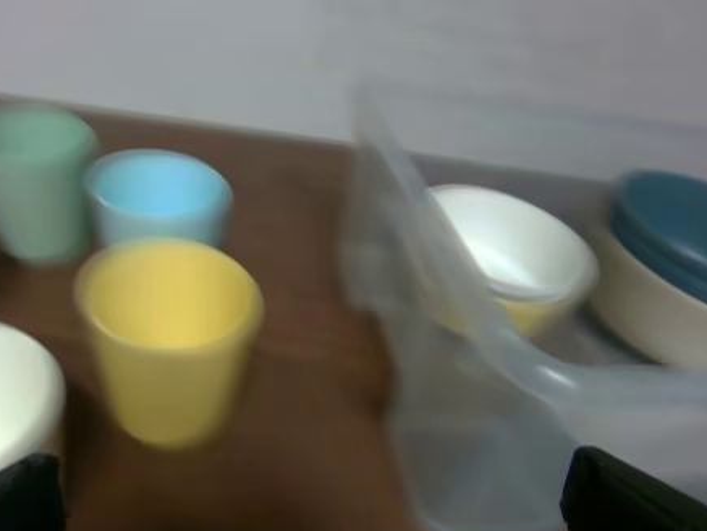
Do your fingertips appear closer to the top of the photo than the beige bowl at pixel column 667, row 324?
No

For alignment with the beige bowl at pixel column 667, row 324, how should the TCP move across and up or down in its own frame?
Right 24 centimetres, down 10 centimetres

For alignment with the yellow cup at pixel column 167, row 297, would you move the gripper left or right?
Left

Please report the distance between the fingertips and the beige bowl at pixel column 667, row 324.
34 centimetres

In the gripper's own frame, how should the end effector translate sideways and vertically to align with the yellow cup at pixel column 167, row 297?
Left 7 centimetres, down 5 centimetres

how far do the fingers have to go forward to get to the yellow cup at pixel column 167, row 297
18 centimetres

